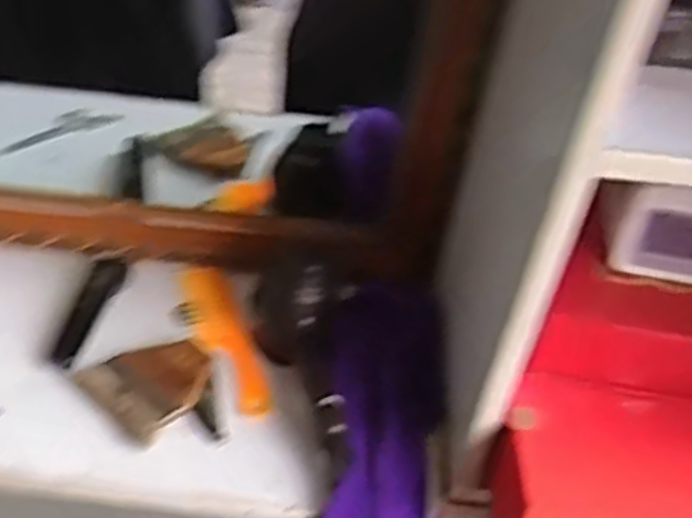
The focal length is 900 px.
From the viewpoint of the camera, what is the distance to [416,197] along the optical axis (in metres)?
1.005

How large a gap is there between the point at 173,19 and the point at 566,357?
46.39 inches

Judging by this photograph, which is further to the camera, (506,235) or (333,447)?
(506,235)

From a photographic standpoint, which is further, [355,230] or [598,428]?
[355,230]

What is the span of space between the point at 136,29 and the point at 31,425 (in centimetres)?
108.4

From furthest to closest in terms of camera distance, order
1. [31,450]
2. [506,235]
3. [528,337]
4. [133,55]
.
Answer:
[133,55] → [506,235] → [31,450] → [528,337]

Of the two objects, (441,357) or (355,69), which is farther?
(355,69)

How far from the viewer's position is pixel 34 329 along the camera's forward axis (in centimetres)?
89.7

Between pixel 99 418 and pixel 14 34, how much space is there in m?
1.184

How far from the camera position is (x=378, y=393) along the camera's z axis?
0.885 m

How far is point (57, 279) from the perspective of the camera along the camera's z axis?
0.944 meters

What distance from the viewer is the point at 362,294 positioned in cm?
101.0

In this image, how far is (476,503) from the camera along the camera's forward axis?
2.679 feet

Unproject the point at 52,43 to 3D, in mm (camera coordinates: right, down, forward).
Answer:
(-579, -425, 1759)

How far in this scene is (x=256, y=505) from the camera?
0.785 m

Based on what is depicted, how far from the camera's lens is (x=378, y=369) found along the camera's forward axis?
0.904 metres

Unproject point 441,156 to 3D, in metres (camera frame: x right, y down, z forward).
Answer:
(0.096, -0.104, 0.967)

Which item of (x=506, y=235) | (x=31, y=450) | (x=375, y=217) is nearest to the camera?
(x=31, y=450)

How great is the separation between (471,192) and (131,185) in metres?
0.431

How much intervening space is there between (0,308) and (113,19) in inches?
37.86

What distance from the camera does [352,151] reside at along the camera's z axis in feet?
3.814

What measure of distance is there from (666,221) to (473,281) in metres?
0.189

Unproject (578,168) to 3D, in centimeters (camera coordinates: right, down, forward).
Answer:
(15.3, -5.9, 63.6)
